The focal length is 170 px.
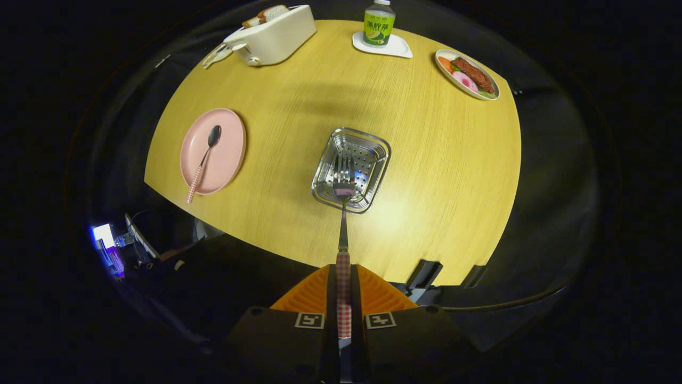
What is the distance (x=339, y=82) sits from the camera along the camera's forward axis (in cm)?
27.3

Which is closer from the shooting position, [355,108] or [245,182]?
[355,108]

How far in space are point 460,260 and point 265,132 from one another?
20.86 inches

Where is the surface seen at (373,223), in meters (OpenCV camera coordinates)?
(0.051, 0.051, 0.310)

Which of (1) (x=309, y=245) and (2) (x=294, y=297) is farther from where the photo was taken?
(1) (x=309, y=245)

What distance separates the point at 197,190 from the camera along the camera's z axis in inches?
11.59

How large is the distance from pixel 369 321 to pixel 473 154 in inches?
14.73

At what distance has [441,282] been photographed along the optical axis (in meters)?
0.332

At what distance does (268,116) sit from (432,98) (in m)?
0.334

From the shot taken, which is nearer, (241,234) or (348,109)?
(348,109)

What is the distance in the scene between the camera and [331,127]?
0.287 meters

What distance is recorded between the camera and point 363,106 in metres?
0.279

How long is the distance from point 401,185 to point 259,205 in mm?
272

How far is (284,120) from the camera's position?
0.288 meters

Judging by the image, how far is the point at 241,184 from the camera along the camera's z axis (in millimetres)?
310

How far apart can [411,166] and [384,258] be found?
0.684ft

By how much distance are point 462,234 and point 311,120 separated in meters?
0.404

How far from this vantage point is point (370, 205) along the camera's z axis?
11.82 inches

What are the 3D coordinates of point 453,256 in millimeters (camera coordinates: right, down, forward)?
(245, 150, 321)

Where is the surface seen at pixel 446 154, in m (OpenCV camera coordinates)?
(0.193, -0.096, 0.284)

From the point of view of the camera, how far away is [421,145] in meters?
0.283
